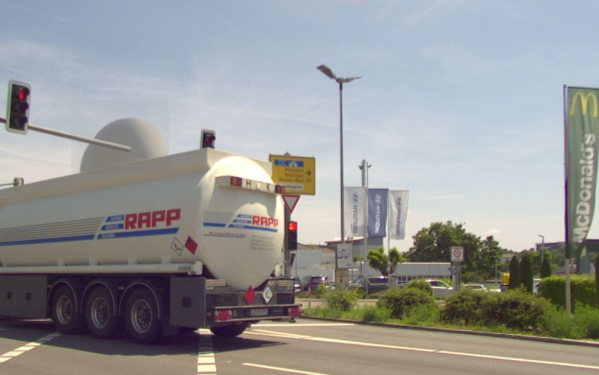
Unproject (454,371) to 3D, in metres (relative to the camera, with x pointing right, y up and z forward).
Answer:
(2.36, -2.75, 9.42)

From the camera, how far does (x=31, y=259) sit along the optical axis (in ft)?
43.4

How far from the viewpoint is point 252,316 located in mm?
9590

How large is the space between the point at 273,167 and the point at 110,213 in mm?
3536

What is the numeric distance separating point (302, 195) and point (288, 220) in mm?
589

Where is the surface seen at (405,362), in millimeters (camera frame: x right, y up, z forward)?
(1776, -2867, 10265)

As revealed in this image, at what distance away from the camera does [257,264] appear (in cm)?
982

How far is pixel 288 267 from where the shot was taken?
10378 mm

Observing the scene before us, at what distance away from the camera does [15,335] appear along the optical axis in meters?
13.3

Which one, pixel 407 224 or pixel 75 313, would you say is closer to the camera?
pixel 75 313

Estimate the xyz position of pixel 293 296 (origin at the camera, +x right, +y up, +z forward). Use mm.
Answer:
(-106, -1896, 10776)

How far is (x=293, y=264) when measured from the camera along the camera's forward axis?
10.5 m

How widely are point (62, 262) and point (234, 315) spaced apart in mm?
5237

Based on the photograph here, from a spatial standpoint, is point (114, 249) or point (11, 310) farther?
point (11, 310)

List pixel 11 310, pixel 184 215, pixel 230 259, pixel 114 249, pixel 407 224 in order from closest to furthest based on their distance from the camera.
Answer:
pixel 230 259 < pixel 184 215 < pixel 114 249 < pixel 11 310 < pixel 407 224

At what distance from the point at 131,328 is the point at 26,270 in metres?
4.30

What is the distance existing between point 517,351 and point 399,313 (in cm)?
522

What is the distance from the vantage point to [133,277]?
1081 cm

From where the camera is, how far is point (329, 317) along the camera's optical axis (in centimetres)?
1098

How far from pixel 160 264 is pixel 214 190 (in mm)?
1740

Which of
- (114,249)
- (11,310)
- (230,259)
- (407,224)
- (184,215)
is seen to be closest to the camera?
(230,259)

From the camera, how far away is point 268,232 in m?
9.96

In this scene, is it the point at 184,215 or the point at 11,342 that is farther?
the point at 11,342
